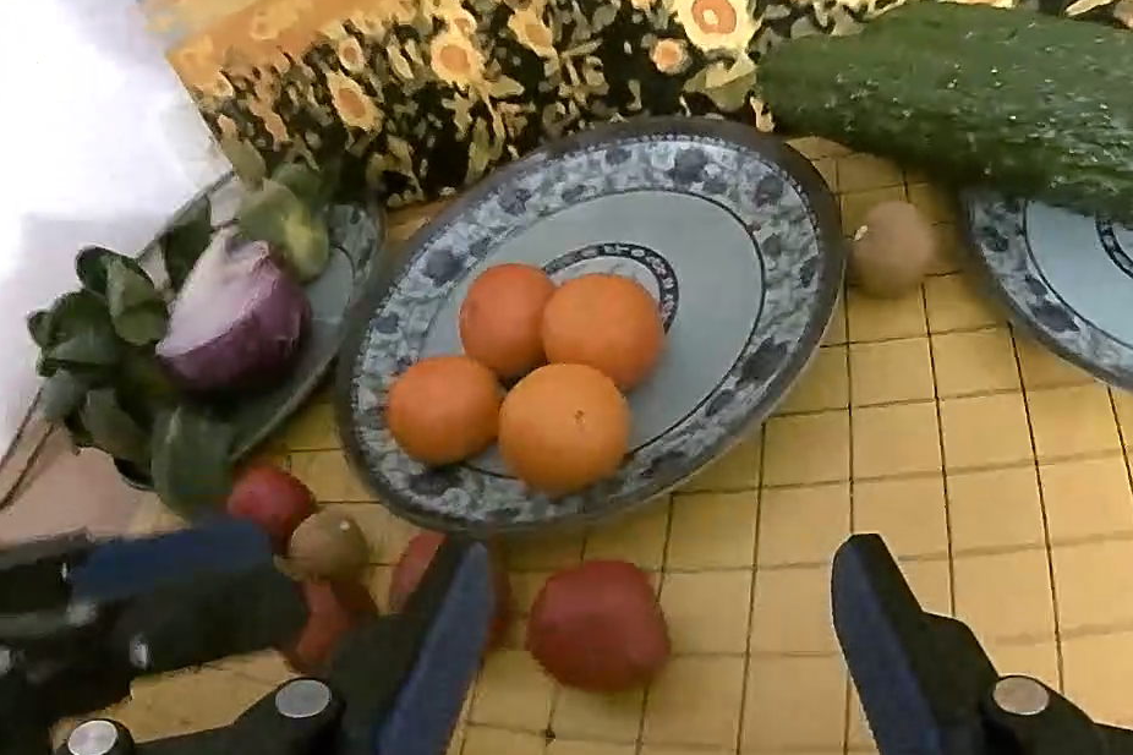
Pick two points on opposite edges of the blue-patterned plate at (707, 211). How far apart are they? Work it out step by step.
Actual span ≈ 17.0 cm
Edge pixels: (364, 477), (817, 175)
Span in pixels = √((817 - 364)² + (477 - 175)²) = 544 px
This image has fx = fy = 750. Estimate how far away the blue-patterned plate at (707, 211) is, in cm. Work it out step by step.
Distance = focal length × actual span / span in pixels = 750 × 17.0 / 544 = 23.4 cm
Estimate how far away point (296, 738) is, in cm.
6.5
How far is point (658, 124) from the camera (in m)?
0.281
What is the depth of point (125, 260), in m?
0.267
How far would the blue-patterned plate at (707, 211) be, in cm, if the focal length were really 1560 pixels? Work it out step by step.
Distance = focal length × actual span / span in pixels = 1560 × 17.0 / 544 = 48.8 cm
